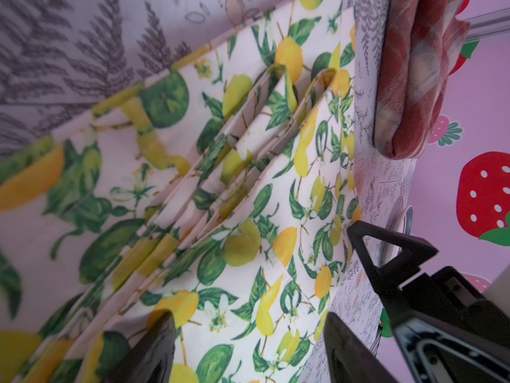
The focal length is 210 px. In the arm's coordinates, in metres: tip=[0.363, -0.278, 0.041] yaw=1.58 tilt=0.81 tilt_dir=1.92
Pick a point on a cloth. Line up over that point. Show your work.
Cloth: at (426, 33)
Where the gripper would land: (226, 307)
Offset right in the picture ≈ 0.248 m
Offset up in the picture ≈ 0.179 m
Picture right, in the arm's axes = (cos(yaw), sin(yaw)) = (cos(1.58), sin(1.58)) = (-0.009, 1.000)
Picture up, in the arm's axes = (-sin(yaw), cos(yaw)) = (-1.000, -0.009)
Move = offset right · picture right + offset up · picture up = 0.248 · (-0.009, 1.000) + 0.179 · (-1.000, -0.009) = (-0.181, 0.246) m
New position = tip + move = (0.363, -0.278) + (-0.181, 0.246) = (0.182, -0.032) m
Distance to move = √((-0.181)² + 0.246²) = 0.305 m
Already lined up (within 0.02 m)? 0.305 ≥ 0.02, so no
